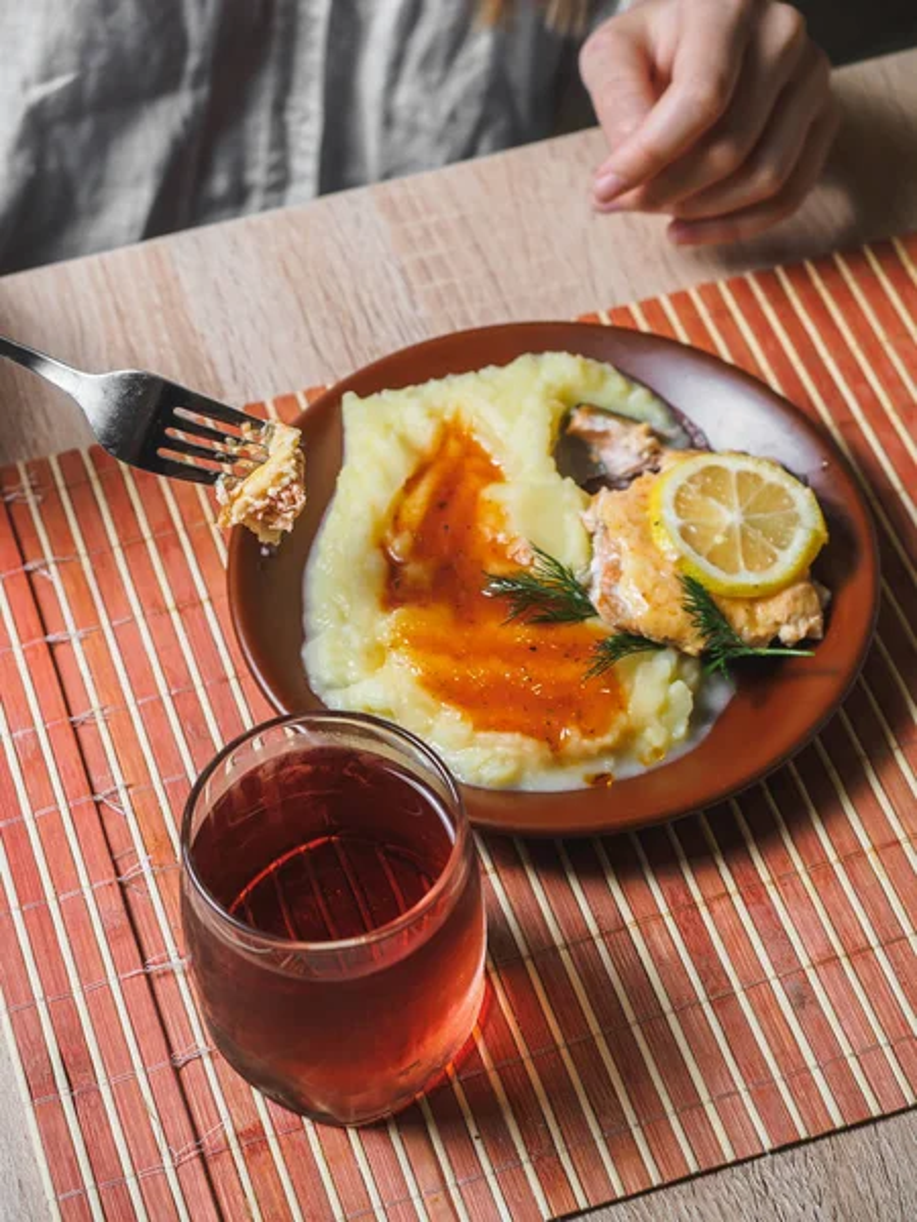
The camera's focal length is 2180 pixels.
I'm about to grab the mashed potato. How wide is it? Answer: Something like 144 millimetres.
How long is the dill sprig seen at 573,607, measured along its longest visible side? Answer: close to 115 millimetres
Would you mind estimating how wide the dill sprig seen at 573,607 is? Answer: About 45 millimetres.
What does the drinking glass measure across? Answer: I'd put it at 86 millimetres.
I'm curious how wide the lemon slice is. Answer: 61 millimetres or so.
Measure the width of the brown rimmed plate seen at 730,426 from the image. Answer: I'd estimate 217 millimetres.
